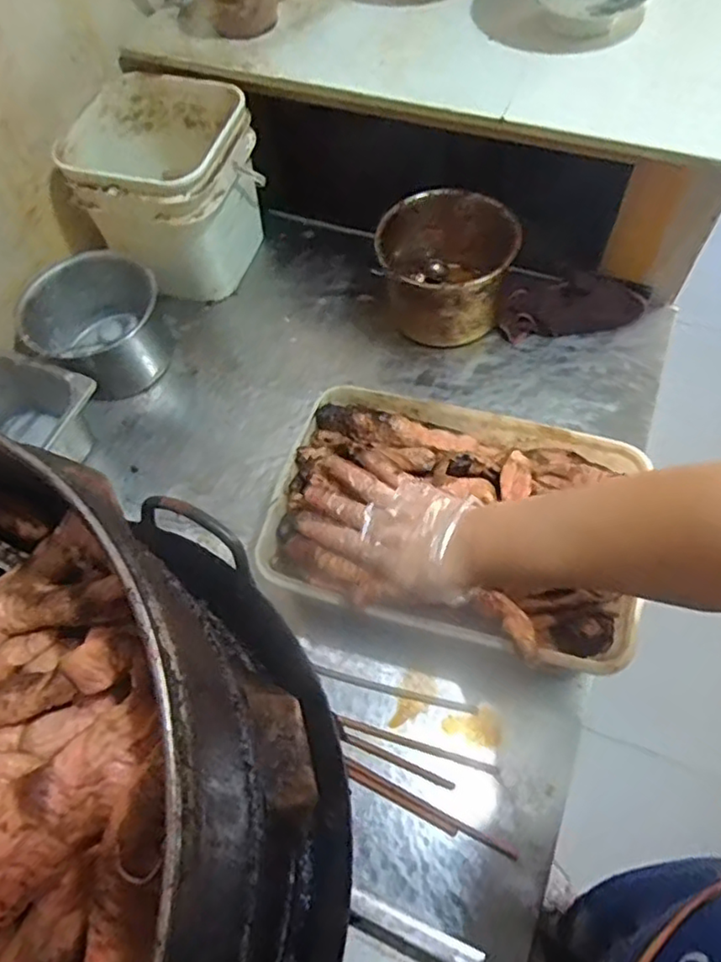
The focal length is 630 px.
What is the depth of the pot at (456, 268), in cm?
83.4
